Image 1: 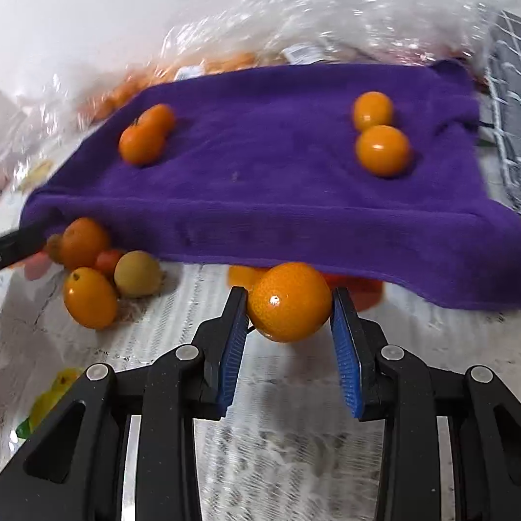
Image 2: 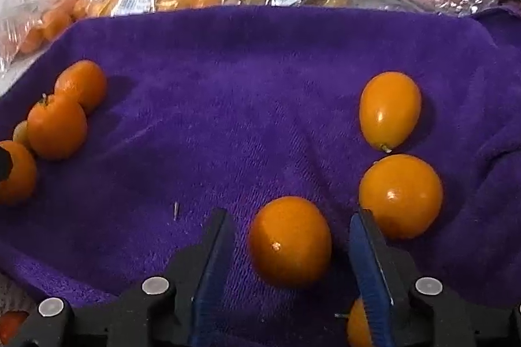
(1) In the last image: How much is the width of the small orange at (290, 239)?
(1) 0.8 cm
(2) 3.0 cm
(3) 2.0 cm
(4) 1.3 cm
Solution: 2
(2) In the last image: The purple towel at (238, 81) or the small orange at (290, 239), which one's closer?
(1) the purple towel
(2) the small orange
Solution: 2
